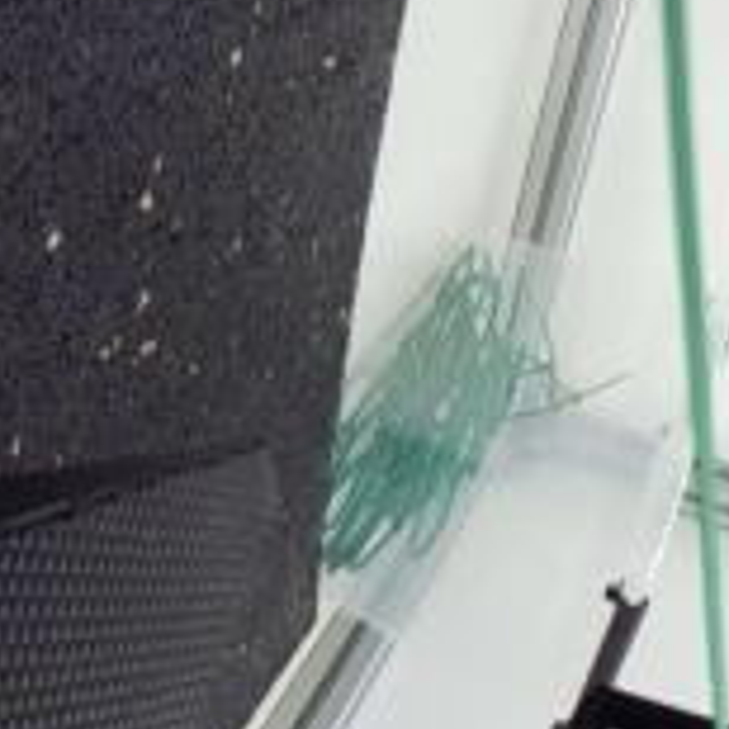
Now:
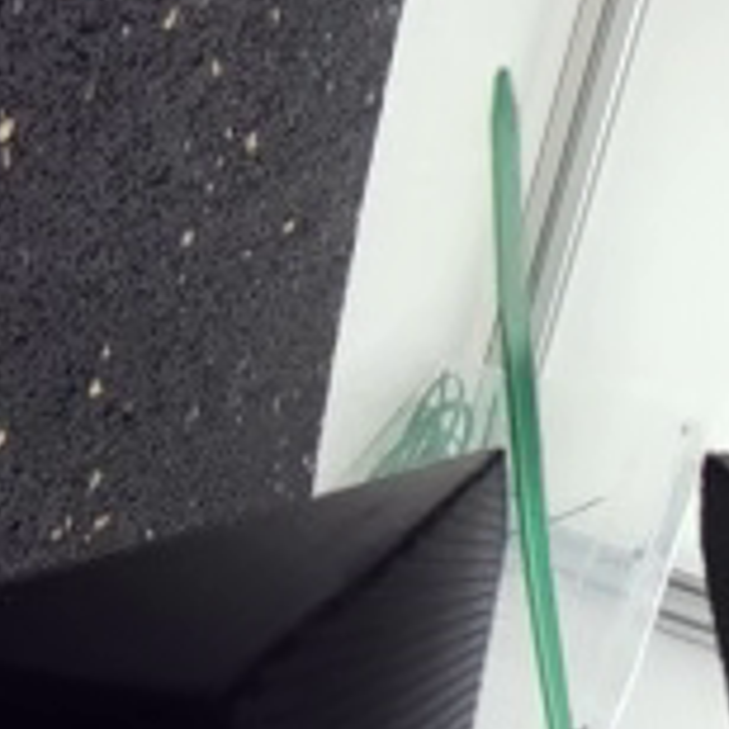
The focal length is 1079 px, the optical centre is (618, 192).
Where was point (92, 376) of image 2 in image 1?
[143, 187]
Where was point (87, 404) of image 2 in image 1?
[138, 217]
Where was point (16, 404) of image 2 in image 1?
[71, 206]
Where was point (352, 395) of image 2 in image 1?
[383, 259]
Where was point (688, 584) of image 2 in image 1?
[721, 470]
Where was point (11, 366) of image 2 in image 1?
[68, 165]
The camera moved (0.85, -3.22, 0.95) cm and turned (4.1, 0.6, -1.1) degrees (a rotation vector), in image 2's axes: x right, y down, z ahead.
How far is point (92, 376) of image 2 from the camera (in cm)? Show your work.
Same point in image 1: (143, 187)
Lens distortion: too large to triangulate
Estimated depth ≈ 25.1 cm
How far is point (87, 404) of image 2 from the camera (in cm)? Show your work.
Same point in image 1: (138, 217)
Lens distortion: too large to triangulate
Estimated depth ≈ 25.2 cm
